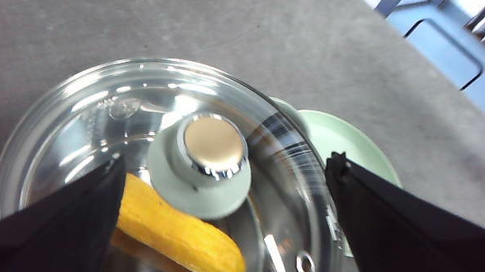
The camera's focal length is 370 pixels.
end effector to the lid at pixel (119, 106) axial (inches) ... 7.0
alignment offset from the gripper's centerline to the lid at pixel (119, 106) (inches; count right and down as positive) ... -3.6, 2.1
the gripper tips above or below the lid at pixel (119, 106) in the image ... below
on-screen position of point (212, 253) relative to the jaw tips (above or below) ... below
